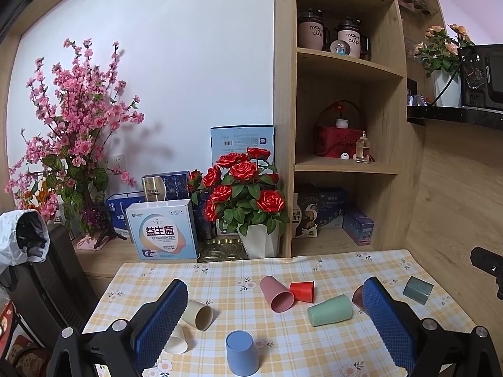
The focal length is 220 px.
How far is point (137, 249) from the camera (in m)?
0.78
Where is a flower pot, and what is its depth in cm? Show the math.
Location: (260, 244)
Endpoints: (242, 243), (279, 239)
Apparent span = √((279 - 242)² + (243 - 239)²) = 37 px
True span ≈ 13.4 cm
Distance = focal length · true span / apparent span = 220 · 13.4 / 37 = 79.7 cm
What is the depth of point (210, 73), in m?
0.80
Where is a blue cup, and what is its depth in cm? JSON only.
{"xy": [242, 357], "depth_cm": 35.0}
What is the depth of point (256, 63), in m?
0.80
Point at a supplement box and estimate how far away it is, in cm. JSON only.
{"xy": [162, 227], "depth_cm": 76.1}
